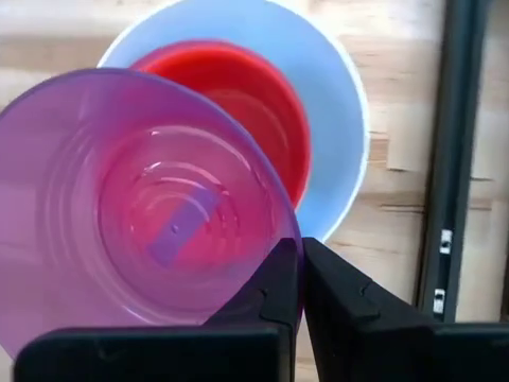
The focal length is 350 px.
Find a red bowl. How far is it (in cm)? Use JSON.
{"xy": [216, 68], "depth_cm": 19.5}
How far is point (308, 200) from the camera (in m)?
0.189
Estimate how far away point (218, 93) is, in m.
0.204
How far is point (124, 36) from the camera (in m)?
0.192
